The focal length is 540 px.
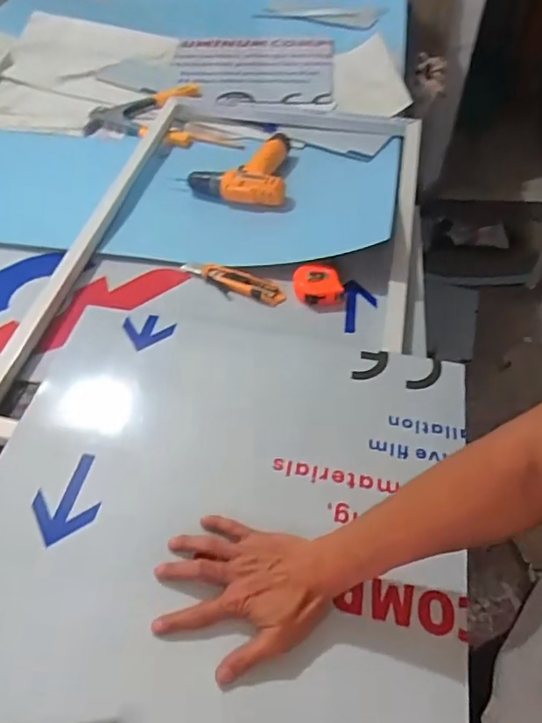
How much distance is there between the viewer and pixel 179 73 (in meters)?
1.410

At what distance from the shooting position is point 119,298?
877 millimetres

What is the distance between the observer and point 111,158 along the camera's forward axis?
131.4cm

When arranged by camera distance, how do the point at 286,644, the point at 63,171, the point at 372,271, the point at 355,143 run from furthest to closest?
1. the point at 63,171
2. the point at 355,143
3. the point at 372,271
4. the point at 286,644

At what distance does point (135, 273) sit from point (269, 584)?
581 mm

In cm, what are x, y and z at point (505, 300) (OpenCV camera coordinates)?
(82.7, -22.0, 195.9)

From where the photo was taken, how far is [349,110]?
3.914 ft

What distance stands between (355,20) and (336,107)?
0.478 meters

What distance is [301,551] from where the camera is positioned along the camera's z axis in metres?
0.563

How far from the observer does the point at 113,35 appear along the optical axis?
145.8 cm

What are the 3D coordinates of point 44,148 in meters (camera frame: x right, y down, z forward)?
(-0.559, -0.526, 1.288)

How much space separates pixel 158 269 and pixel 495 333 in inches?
52.77

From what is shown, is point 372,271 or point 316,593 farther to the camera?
point 372,271

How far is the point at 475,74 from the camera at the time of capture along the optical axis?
1.977m

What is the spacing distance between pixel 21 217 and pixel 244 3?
3.013ft

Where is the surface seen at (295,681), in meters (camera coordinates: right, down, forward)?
(0.022, 0.301, 0.531)

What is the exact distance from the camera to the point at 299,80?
1299 mm

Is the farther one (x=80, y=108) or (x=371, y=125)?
(x=80, y=108)

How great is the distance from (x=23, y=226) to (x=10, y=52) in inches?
18.45

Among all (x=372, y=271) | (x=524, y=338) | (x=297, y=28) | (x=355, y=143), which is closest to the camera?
(x=372, y=271)

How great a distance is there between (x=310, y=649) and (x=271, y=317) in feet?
1.580

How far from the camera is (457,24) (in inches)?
61.35

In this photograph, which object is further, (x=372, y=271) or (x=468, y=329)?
(x=468, y=329)
